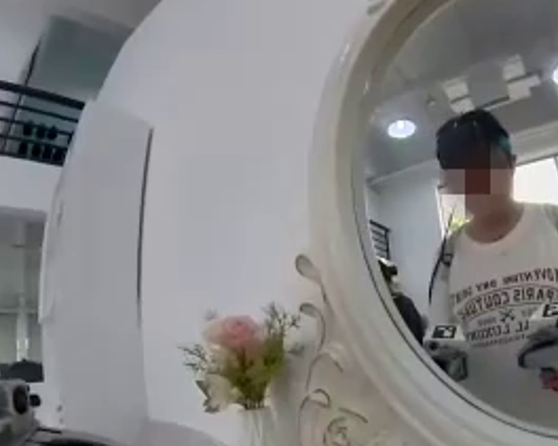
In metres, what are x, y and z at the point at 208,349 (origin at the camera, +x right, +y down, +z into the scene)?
(-0.098, 0.161, 0.400)

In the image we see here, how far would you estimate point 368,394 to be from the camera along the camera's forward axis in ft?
0.981

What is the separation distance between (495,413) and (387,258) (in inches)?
8.12

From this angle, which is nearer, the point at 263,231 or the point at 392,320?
the point at 392,320

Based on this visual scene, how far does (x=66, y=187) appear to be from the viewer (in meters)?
0.988

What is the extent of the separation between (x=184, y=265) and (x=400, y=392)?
23.63 inches

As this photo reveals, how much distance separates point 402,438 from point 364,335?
120mm

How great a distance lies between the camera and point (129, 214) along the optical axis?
1098mm

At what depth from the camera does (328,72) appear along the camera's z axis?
47.3 centimetres

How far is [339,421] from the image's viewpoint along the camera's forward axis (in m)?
0.308

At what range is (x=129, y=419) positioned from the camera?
84.0 cm

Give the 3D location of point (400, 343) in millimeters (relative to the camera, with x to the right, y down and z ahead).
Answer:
(125, 121, 297)

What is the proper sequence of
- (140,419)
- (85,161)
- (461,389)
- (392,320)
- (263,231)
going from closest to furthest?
1. (461,389)
2. (392,320)
3. (263,231)
4. (140,419)
5. (85,161)

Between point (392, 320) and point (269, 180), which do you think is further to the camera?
point (269, 180)

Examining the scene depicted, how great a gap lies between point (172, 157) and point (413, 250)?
2.704ft

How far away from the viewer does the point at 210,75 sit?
908mm

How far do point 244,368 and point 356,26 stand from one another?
50.6 centimetres

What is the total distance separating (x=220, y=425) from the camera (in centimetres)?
54.7

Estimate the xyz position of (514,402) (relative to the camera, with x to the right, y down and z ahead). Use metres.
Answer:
(0.216, 0.156, 0.209)

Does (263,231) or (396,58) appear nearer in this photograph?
(396,58)

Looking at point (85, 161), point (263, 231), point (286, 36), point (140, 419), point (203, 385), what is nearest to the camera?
point (203, 385)

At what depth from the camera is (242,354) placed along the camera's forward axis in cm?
38.3

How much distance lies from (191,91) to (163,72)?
472mm
